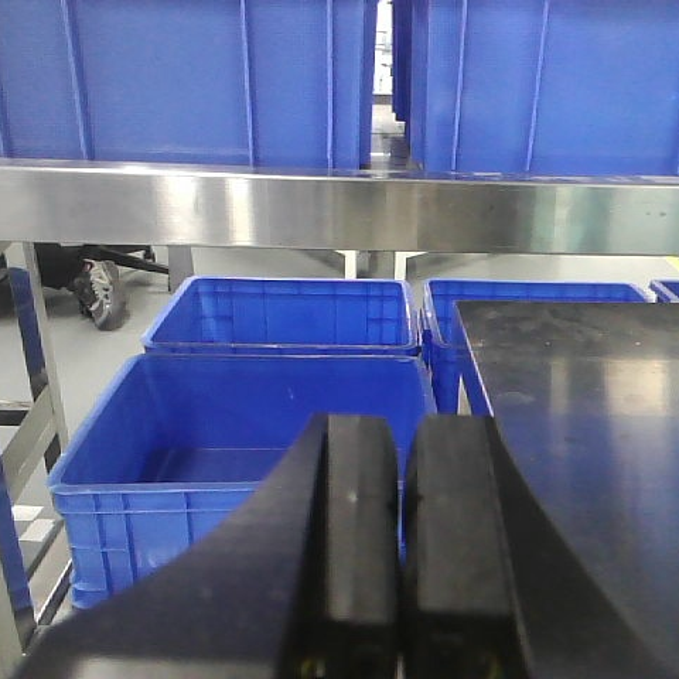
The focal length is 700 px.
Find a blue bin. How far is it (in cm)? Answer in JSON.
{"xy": [302, 317], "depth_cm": 135.9}
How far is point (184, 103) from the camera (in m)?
0.566
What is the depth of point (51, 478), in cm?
74.5
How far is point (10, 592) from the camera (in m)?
0.694
